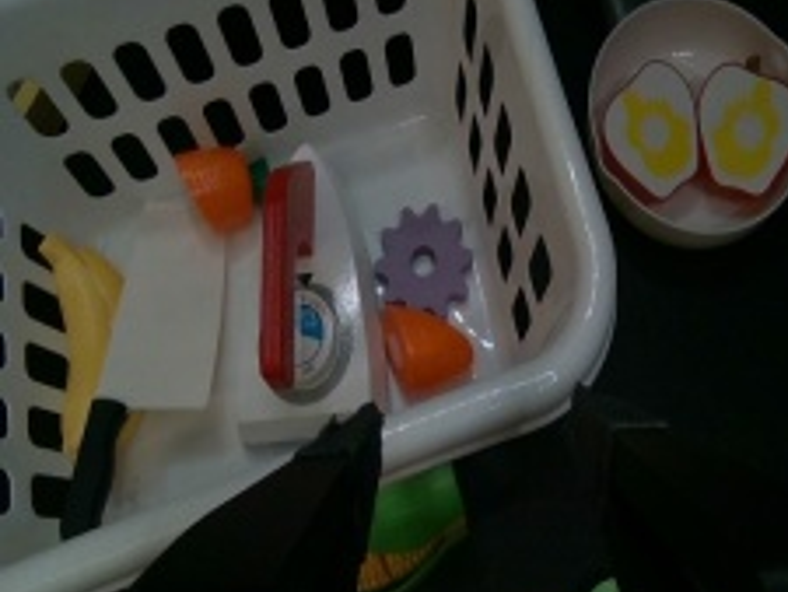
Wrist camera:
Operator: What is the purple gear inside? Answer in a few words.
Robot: The white plastic basket
Operator: Edge to edge, how wide is the small carrot @ (218, 176)? Reply in plain English.
Robot: I'd estimate 0.032 m.
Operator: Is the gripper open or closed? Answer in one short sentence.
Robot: The gripper is open.
Operator: Please tell me the depth of the small carrot @ (218, 176) as seen from the camera. Reply in plain English.
Robot: It's roughly 0.294 m from the lens.
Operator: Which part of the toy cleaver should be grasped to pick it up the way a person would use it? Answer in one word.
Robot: Handle
